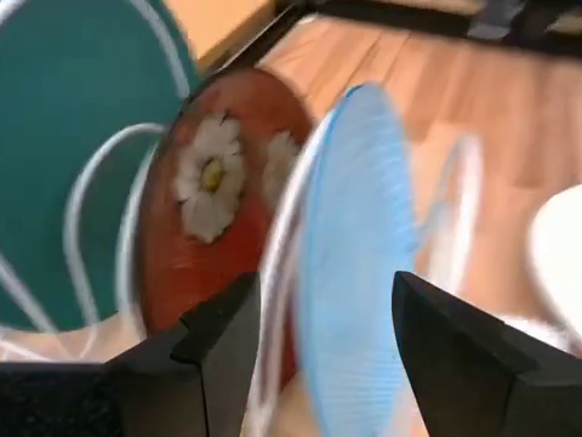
* **the light blue plate @ column 354, row 231 depth value:** 20cm.
* **foreground pick, point column 226, row 331 vs point column 354, row 69:** Point column 226, row 331.
* **depth at point column 467, row 402:** 7cm.
* **point column 11, row 283 depth (from camera):** 22cm.
* **point column 226, row 331 / point column 354, row 69 distance:** 59cm.
